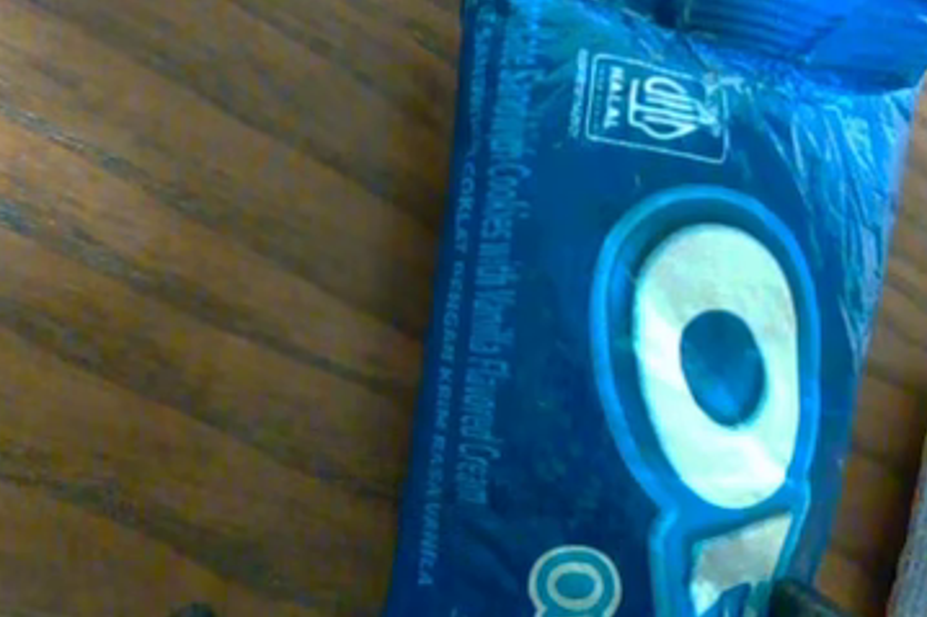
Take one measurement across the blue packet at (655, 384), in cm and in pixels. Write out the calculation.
Actual span ≈ 4.6 cm
Opposite edges: (425, 356), (850, 408)
Span in pixels = √((850 − 425)² + (408 − 356)²) = 428 px
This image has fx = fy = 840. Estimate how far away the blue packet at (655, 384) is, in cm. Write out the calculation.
Depth = focal length × actual span / span in pixels = 840 × 4.6 / 428 = 9.0 cm
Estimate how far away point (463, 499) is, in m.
0.085
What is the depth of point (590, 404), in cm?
8.3
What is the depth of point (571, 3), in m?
0.084
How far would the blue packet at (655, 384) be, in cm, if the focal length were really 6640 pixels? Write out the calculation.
Depth = focal length × actual span / span in pixels = 6640 × 4.6 / 428 = 71.4 cm
